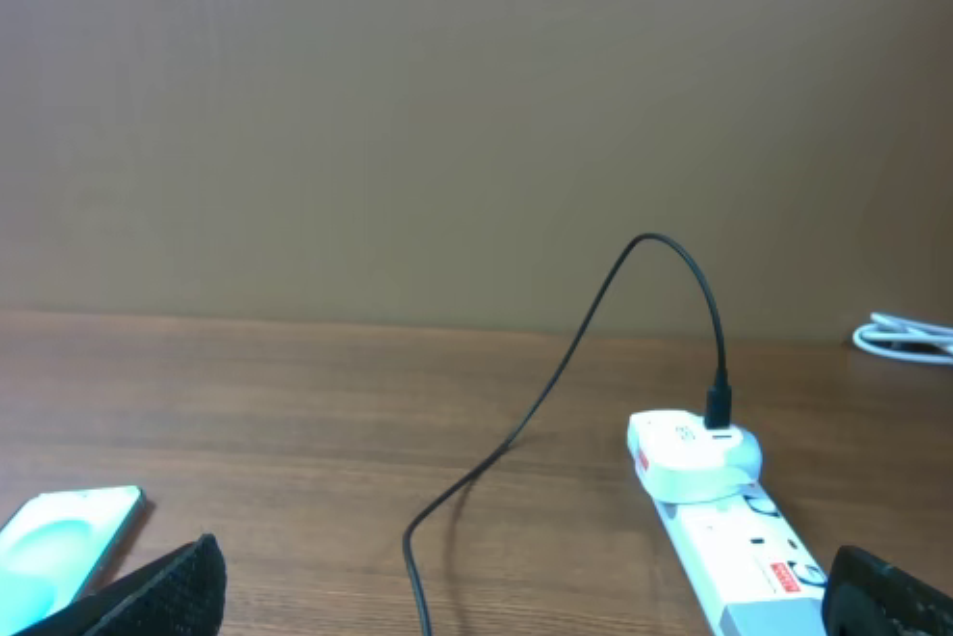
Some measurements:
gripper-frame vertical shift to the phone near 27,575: 17.4 cm down
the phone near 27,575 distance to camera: 32.5 cm
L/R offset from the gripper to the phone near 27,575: 26.3 cm left
